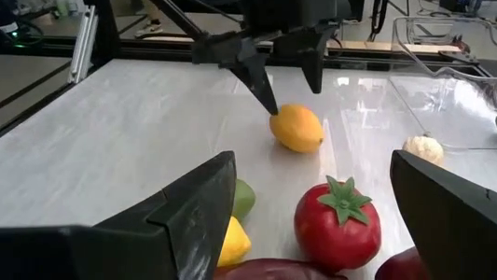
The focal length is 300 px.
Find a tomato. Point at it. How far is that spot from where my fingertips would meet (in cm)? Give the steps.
Where the fingertips would meet: at (313, 166), depth ≈ 10.9 cm
Tomato: at (336, 217), depth ≈ 23.1 cm
Forward = object depth - fingertip depth = 23.1 - 10.9 = 12.2 cm
Right of the fingertips ≈ 2.9 cm
Down from the fingertips ≈ 6.1 cm
Total distance = √(forward² + right² + down²) = √(12.2² + 2.9² + 6.1²) = 13.9 cm
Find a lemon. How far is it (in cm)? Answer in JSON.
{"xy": [237, 242], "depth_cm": 23.8}
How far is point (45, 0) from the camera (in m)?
2.785
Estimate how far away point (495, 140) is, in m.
0.416
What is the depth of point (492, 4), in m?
4.282
